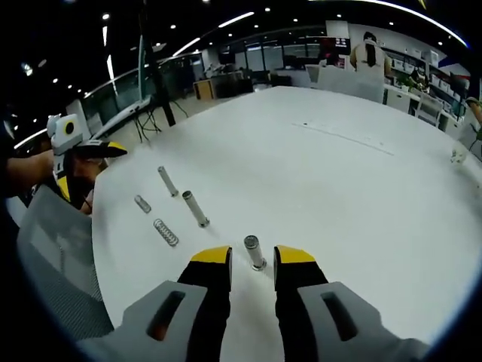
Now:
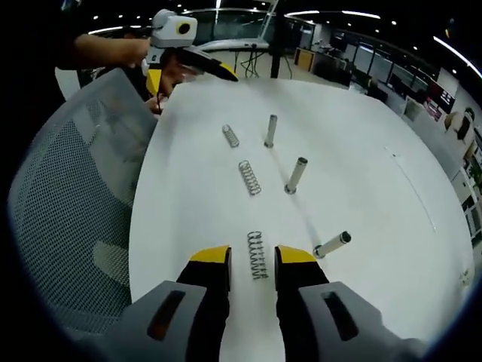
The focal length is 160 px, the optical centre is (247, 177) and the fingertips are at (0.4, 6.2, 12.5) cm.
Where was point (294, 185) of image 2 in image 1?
[203, 217]
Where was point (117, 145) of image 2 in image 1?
[78, 254]
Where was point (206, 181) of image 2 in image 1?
[138, 252]
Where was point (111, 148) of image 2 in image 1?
[76, 260]
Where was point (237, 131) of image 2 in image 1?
[146, 196]
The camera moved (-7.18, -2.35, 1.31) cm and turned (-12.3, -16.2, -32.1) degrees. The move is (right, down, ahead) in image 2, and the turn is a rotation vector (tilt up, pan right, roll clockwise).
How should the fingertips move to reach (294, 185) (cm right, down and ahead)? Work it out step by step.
Match in image 1: (203, 217)
Lens distortion: too large to triangulate
Depth: about 19.7 cm
Right of the camera: about 6.0 cm
Down from the camera: about 1.0 cm
Offset = (right, down, depth) - fingertips = (6.0, 1.0, 19.7) - (0.4, 6.2, 12.5) = (5.6, -5.2, 7.2) cm
Between the fingers? no
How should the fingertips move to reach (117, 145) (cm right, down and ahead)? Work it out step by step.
Match in image 1: (78, 254)
Lens distortion: too large to triangulate
Depth: about 20.4 cm
Right of the camera: about -22.5 cm
Down from the camera: about -5.6 cm
Offset = (right, down, depth) - fingertips = (-22.5, -5.6, 20.4) - (0.4, 6.2, 12.5) = (-22.9, -11.8, 7.9) cm
Between the fingers? no
